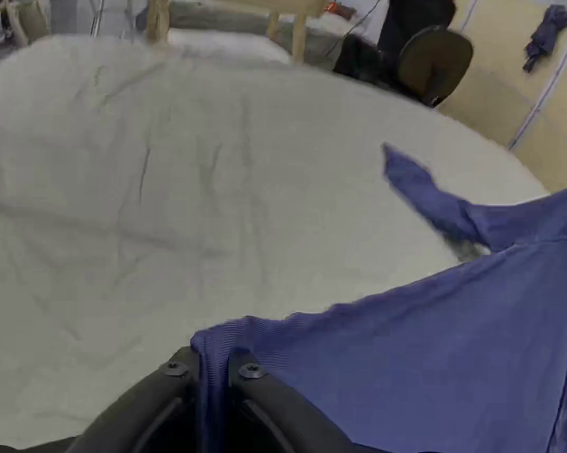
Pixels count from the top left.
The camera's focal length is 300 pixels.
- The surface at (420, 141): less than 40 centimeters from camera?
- No
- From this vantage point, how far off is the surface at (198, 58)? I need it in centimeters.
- 65.0 centimeters
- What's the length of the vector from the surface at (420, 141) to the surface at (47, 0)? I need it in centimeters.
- 367.2 centimeters
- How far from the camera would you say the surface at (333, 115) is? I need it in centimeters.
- 62.0 centimeters
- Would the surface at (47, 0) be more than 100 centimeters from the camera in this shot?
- Yes
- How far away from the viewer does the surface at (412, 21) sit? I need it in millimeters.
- 1165 millimeters
